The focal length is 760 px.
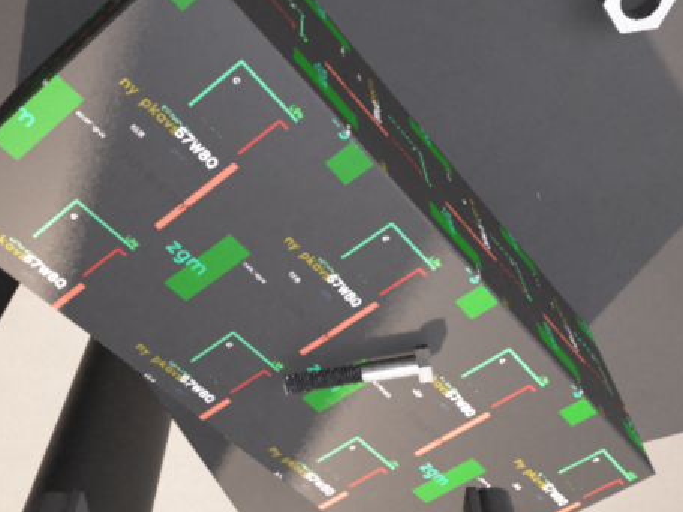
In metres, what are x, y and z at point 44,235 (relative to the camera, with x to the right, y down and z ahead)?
(-0.075, -0.005, 0.192)

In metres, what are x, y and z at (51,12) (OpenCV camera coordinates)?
(-0.090, -0.076, 0.235)

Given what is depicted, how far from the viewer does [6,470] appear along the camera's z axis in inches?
51.39

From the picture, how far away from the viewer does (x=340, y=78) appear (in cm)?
20.2

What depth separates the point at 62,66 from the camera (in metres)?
0.168

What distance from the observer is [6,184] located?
0.603 ft

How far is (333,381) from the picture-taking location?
0.703 feet

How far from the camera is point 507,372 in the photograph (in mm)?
223

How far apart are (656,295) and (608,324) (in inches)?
0.86

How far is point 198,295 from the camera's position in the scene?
20.4 centimetres

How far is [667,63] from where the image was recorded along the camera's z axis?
0.249m
